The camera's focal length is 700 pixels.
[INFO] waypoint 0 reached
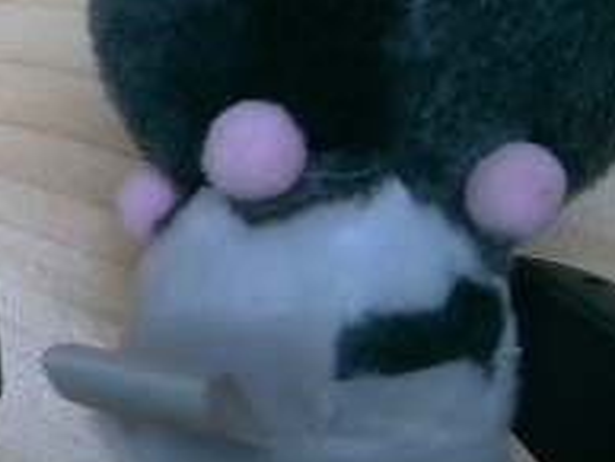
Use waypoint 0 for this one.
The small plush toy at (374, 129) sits 3.0 inches from the camera.
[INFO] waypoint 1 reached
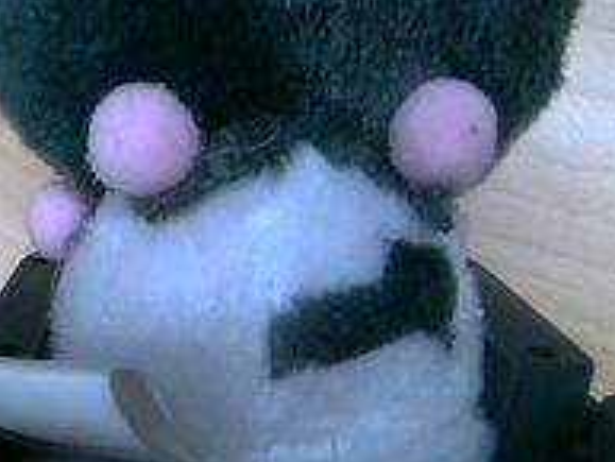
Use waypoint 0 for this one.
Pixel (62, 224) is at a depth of 4.7 inches.
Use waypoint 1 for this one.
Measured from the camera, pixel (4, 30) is 2.6 inches away.
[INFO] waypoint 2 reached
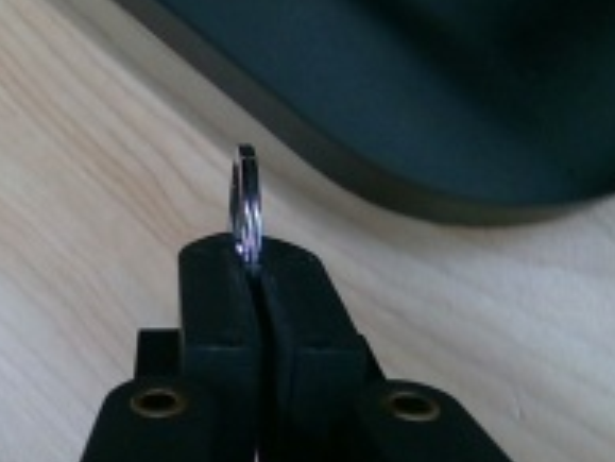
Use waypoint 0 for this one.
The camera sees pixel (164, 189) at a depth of 3.5 inches.
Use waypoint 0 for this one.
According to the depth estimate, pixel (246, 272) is 3.0 inches from the camera.
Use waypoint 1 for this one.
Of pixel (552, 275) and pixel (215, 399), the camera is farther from pixel (552, 275).
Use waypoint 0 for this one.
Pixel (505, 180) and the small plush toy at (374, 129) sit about 0.6 inches from each other.
